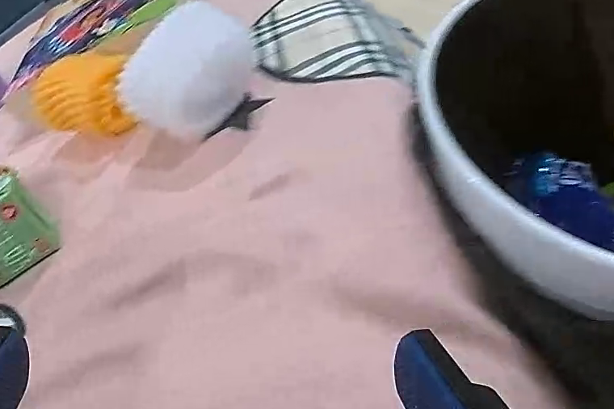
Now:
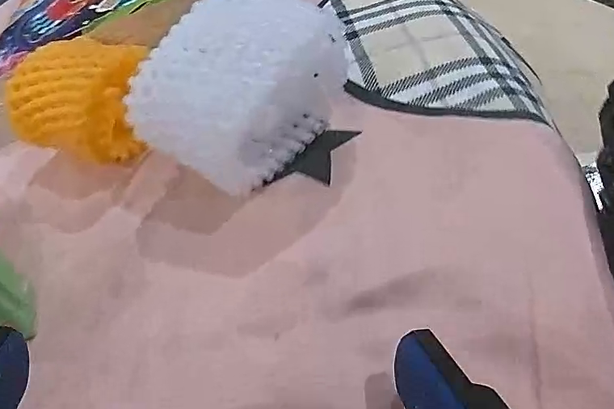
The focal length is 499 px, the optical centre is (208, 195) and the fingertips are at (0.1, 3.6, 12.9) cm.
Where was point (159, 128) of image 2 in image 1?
[139, 105]
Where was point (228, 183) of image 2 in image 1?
[187, 137]
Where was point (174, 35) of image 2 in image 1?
[145, 45]
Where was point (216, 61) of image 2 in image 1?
[174, 60]
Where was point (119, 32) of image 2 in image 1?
[115, 47]
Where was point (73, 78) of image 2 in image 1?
[81, 78]
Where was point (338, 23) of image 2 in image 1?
[263, 30]
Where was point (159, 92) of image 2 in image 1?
[138, 82]
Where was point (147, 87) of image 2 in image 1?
[130, 80]
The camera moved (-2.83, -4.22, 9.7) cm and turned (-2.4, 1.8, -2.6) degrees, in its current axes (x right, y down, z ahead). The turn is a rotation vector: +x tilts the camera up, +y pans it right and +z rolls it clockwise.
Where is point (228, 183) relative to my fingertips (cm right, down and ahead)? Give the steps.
Match in image 1: (187, 137)
Lens distortion: small
With the camera's turn undone = (187, 137) rotated by (2.4, -1.8, 2.6) degrees = (174, 114)
Parallax in y = 114 - 183 = -69 px
Pixels from centre = 114 - 195 = -81 px
Depth = (focal length * move down - pixels from centre * move ahead) / parallax = (499 * (-4.22) - (-81) * 9.7) / (-69) = (-2105.78 - (-785.7)) / (-69) = -1320.08 / (-69) = 19.1 cm
Right of the camera = (x - centre x) * depth / focal length = (228 - 208) * 19.1 / 499 = 0.8 cm
Down from the camera = (y - centre y) * depth / focal length = (183 - 195) * 19.1 / 499 = -0.5 cm
From the fingertips = (right, down, depth) - fingertips = (0.8, -0.5, 19.1) - (0.1, 3.6, 12.9) = (0.7, -4.1, 6.2) cm
Would closing now pinch that exact spot? no
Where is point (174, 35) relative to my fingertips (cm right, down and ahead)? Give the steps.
Match in image 1: (145, 45)
Lens distortion: small
With the camera's turn undone = (145, 45) rotated by (2.4, -1.8, 2.6) degrees = (136, 18)
Parallax in x = 136 - 174 = -38 px
Pixels from centre = 136 - 208 = -72 px
Depth = (focal length * move right - pixels from centre * move ahead) / parallax = (499 * (-2.83) - (-72) * 9.7) / (-38) = (-1412.17 - (-698.4)) / (-38) = -713.77 / (-38) = 18.8 cm
Right of the camera: about -1.3 cm
Down from the camera: about -6.2 cm
From the fingertips = (right, down, depth) - fingertips = (-1.3, -6.2, 18.8) - (0.1, 3.6, 12.9) = (-1.4, -9.8, 5.9) cm
Would closing now pinch that exact spot? no
